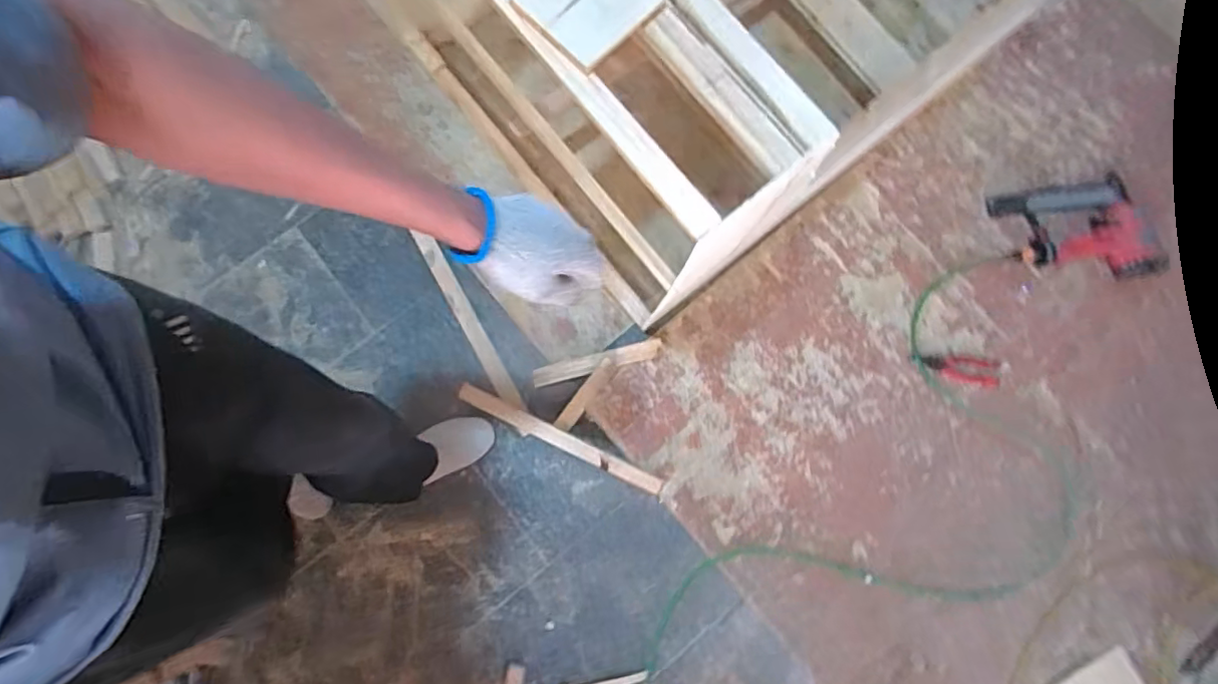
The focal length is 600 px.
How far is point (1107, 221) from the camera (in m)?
1.210
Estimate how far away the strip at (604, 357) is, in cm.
122.9
